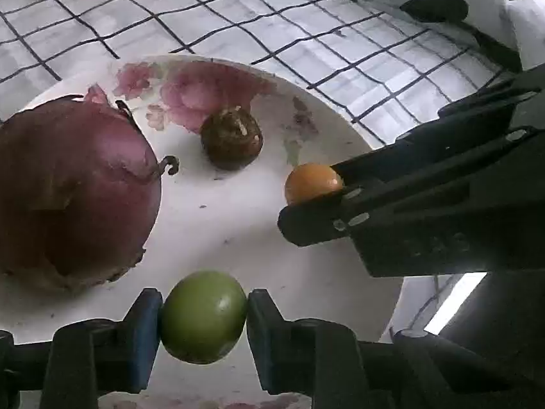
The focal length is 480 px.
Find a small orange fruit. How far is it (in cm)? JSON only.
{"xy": [311, 182], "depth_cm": 19.8}
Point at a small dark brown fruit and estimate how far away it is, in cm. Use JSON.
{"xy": [231, 138], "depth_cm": 24.1}
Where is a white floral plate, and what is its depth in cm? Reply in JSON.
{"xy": [337, 297], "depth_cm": 20.6}
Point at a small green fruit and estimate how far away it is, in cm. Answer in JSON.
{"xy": [203, 326], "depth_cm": 13.4}
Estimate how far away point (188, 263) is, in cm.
21.6
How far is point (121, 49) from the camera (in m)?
0.313
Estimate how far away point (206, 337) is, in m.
0.133
